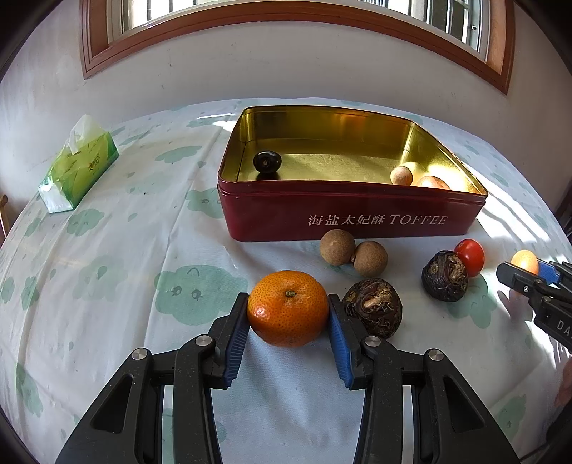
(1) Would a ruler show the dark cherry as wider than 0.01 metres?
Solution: yes
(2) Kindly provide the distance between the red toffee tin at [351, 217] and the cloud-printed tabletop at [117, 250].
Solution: About 0.195 metres apart.
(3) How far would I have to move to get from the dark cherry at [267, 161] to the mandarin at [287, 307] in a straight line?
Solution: Close to 0.152 metres.
